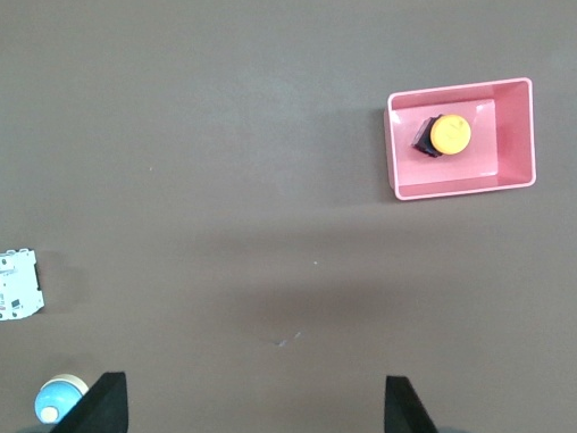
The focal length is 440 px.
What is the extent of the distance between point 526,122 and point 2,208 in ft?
2.03

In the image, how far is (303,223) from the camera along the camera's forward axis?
536 millimetres

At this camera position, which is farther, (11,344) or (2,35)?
(11,344)

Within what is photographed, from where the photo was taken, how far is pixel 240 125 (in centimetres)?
52.4

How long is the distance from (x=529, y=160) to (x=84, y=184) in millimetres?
511

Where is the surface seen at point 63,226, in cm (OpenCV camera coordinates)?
(-28.1, 1.3, 54.5)

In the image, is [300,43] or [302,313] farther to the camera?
[302,313]

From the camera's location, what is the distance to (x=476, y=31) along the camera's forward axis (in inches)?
19.80

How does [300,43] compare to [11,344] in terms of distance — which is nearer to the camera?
[300,43]

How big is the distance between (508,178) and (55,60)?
0.54 meters

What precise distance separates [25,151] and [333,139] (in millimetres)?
375

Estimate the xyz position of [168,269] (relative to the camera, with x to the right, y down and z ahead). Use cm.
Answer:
(-14.9, 6.7, 54.8)

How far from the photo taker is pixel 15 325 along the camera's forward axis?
1.847ft

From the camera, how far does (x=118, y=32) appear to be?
516mm

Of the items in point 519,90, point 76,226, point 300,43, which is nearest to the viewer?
point 519,90

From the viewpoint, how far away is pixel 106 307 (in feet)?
1.82

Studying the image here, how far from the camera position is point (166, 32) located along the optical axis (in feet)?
1.69

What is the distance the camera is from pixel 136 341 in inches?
22.07

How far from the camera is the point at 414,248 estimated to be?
21.07 inches

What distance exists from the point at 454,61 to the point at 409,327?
1.059ft

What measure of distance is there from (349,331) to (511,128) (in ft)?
0.99

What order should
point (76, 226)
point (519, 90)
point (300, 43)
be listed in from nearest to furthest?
point (519, 90)
point (300, 43)
point (76, 226)

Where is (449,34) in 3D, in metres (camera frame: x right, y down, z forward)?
(0.184, -0.208, 0.505)
